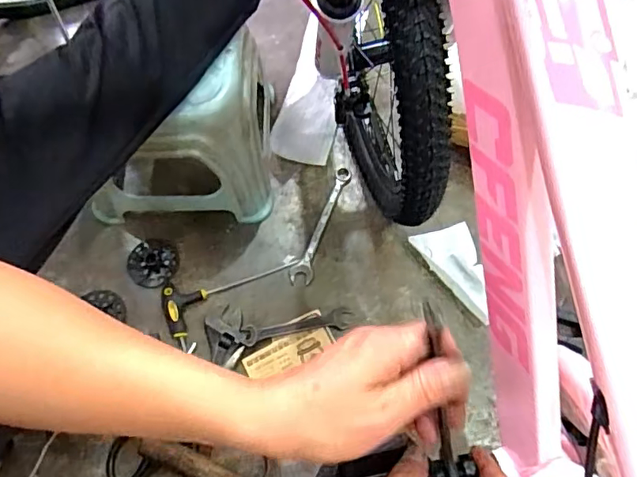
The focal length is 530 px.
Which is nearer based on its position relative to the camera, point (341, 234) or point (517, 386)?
point (517, 386)

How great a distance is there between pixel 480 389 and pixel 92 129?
0.587 metres

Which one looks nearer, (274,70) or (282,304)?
(282,304)

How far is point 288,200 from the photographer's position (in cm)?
84.7

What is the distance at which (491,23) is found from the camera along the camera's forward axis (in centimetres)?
29.2

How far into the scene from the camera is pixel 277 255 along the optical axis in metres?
0.805

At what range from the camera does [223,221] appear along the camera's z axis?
2.702 ft

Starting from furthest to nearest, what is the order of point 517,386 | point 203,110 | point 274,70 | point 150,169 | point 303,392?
point 274,70, point 150,169, point 203,110, point 517,386, point 303,392

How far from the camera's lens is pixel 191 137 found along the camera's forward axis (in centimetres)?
66.4

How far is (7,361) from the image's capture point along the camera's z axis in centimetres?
28.5

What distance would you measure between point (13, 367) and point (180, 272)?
0.495m

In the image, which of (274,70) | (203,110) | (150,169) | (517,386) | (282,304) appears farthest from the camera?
(274,70)

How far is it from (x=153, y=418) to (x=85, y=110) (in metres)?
0.338

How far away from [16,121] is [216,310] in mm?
365

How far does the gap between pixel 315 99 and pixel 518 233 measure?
0.660m

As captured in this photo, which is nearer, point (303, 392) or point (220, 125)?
point (303, 392)

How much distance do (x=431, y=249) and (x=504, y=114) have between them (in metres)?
0.503

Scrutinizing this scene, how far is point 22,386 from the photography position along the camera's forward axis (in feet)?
0.953

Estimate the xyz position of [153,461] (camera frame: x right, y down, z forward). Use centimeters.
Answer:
(-20.2, 27.4, 65.1)

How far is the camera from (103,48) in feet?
1.836

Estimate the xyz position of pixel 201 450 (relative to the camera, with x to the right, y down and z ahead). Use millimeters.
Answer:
(-146, 264, 659)

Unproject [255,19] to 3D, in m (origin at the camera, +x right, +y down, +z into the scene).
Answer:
(-0.122, -0.425, 1.017)

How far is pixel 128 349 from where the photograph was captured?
1.030ft
